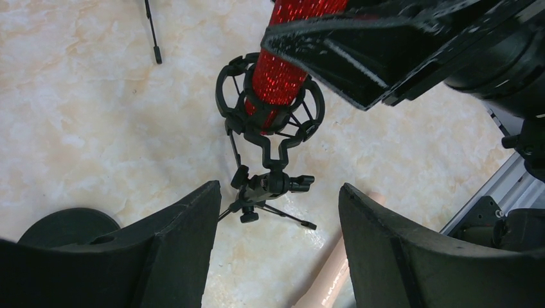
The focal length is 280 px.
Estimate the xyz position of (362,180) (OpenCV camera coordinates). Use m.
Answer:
(0.137, 0.043, 0.446)

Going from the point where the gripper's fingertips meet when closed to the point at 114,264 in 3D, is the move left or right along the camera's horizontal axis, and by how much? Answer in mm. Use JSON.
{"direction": "left", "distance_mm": 32}

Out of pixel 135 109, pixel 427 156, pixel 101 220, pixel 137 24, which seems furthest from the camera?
pixel 427 156

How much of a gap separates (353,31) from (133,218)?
32.9cm

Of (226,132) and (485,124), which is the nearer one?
(226,132)

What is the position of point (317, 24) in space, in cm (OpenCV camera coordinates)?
(2.2, -6.9, 14.8)

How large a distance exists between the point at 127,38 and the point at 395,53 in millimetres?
384

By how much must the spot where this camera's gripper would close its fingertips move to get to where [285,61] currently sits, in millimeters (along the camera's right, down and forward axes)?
(6, -82, 37)

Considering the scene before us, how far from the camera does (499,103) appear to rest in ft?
0.626

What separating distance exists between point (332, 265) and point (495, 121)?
0.478 metres

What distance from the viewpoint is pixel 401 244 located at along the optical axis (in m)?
0.074

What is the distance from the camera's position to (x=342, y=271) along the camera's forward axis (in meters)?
0.369

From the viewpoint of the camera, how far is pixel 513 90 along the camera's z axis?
7.03 inches

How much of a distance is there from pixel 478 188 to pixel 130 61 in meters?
0.623

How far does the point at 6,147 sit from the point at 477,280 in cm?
45.0

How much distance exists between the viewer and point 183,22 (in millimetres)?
422

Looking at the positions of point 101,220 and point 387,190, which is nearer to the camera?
point 101,220

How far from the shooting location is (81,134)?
1.145ft

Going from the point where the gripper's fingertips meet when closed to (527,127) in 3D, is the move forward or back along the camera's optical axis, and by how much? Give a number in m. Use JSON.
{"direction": "forward", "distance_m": 0.057}

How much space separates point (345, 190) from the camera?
13.7 centimetres

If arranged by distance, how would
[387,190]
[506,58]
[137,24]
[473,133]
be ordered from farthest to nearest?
[473,133] → [387,190] → [137,24] → [506,58]

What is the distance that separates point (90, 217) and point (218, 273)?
6.57 inches

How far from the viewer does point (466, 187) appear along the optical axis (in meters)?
0.502

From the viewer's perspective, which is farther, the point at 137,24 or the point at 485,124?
the point at 485,124

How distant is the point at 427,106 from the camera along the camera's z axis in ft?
1.707

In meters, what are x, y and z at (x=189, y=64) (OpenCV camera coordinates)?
(-0.130, -0.133, 0.410)

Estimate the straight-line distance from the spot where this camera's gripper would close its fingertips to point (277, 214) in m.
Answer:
0.255
